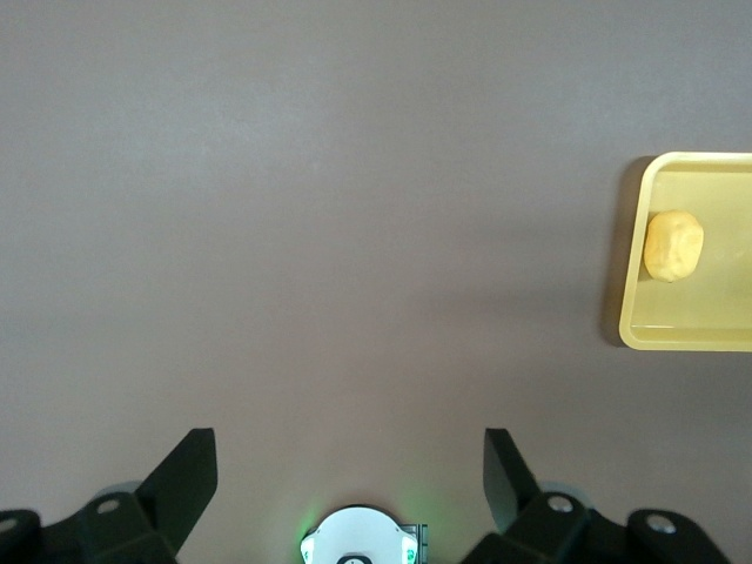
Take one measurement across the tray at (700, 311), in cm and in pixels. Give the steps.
Physical size: about 25.9 cm
Edges: (685, 349), (688, 152)
Apparent size = sqrt((688 - 685)^2 + (349 - 152)^2) = 197 px
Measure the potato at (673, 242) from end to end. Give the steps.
Physical size: about 8.9 cm
Edges: (673, 210), (673, 281)
Apparent size = 281 - 210 = 71 px
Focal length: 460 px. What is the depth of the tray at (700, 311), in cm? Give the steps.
Distance from the camera = focal length * physical size / apparent size = 460 * 25.9 / 197 = 60.5 cm
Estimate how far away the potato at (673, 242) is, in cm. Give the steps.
Distance from the camera = focal length * physical size / apparent size = 460 * 8.9 / 71 = 57.7 cm
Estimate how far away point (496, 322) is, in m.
0.63
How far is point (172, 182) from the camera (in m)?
0.59
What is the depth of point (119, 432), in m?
0.69
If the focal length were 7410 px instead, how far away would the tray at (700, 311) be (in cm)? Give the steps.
Distance from the camera = focal length * physical size / apparent size = 7410 * 25.9 / 197 = 974.2 cm
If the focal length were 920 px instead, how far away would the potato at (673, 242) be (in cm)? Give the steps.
Distance from the camera = focal length * physical size / apparent size = 920 * 8.9 / 71 = 115.3 cm
